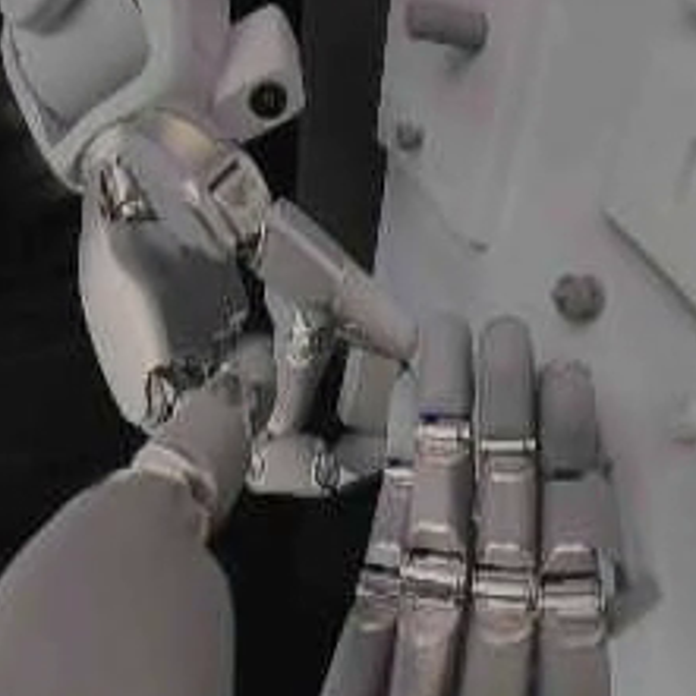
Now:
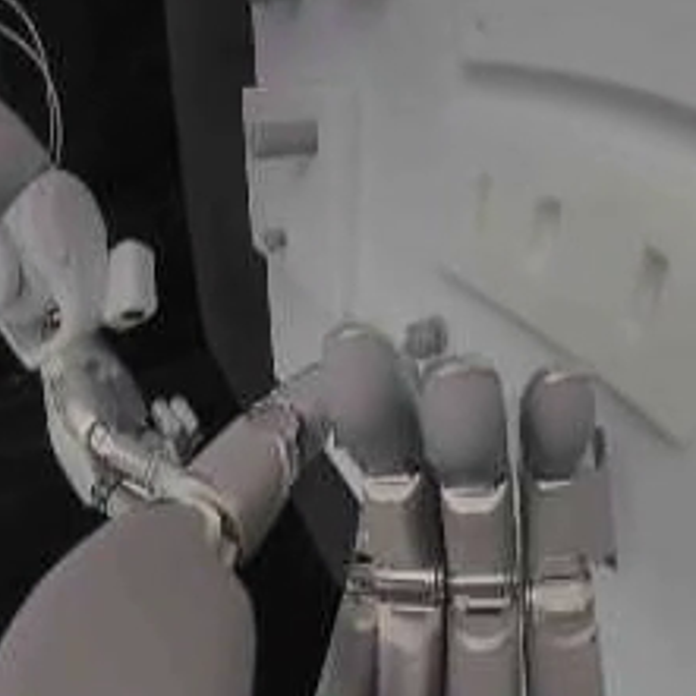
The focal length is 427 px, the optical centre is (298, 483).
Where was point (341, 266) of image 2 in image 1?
[488, 185]
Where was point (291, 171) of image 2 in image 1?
[441, 65]
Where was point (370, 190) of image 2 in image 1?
[539, 112]
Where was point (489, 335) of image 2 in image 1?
[655, 323]
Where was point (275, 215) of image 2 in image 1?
[416, 108]
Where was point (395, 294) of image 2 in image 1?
[551, 236]
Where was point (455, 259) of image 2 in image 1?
[635, 222]
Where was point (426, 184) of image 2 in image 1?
[615, 126]
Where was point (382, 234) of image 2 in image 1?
[545, 165]
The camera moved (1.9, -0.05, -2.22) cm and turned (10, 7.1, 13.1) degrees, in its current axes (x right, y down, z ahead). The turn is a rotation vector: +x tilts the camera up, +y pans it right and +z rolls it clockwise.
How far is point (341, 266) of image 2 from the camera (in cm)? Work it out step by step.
Same point in image 1: (488, 185)
Lens distortion: too large to triangulate
Depth by eye: about 22.0 cm
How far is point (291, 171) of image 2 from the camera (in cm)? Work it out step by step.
Same point in image 1: (441, 65)
Lens distortion: too large to triangulate
Depth by eye: about 23.4 cm
